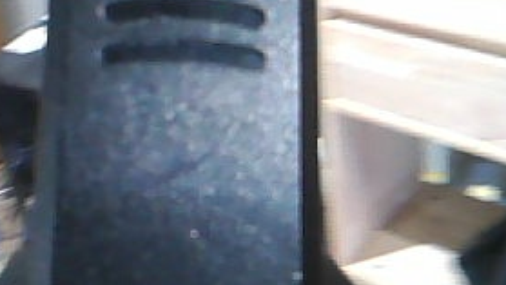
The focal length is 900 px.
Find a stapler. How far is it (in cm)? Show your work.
Location: (176, 198)
Edges: (31, 226), (320, 226)
Apparent size = 320 - 31 = 289 px
Actual size: about 3.2 cm
Distance from the camera = focal length * actual size / apparent size = 900 * 3.2 / 289 = 10.0 cm
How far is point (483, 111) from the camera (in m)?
1.176
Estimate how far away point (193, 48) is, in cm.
10.7
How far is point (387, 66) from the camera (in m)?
1.238
